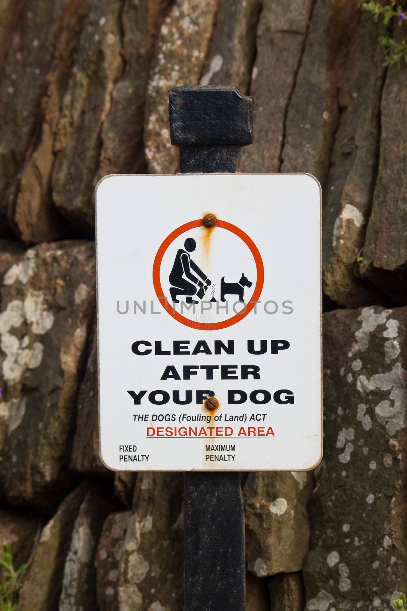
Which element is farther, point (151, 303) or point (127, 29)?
point (127, 29)

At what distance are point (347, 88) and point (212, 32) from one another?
0.97 metres

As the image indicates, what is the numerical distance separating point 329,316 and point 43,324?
1708mm

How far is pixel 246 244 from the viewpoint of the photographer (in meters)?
2.13

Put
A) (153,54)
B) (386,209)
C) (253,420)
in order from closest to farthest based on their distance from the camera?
1. (253,420)
2. (386,209)
3. (153,54)

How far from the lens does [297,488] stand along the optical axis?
2.95 meters

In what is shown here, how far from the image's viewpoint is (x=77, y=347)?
12.0 feet

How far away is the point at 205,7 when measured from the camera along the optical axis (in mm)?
3875

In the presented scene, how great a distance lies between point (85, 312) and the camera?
145 inches

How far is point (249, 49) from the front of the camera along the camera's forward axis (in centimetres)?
380

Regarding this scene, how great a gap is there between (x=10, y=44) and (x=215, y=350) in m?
3.41

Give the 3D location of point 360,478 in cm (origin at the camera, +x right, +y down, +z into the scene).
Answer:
(72, 79, 284)

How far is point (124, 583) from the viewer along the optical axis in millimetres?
3045

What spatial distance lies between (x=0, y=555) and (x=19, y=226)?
2.00 meters

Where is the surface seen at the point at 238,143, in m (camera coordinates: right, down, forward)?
(0.13, -0.58, 2.22)

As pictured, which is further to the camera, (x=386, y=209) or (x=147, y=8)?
(x=147, y=8)

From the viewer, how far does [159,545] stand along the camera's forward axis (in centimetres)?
312

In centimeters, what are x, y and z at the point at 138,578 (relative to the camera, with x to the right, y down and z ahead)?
(-32, 134, 306)

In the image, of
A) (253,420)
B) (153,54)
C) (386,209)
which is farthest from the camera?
(153,54)

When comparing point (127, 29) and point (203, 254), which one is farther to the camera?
point (127, 29)

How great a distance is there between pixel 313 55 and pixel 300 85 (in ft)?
0.67

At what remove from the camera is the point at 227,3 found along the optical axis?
3867mm

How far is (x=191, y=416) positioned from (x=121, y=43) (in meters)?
2.89
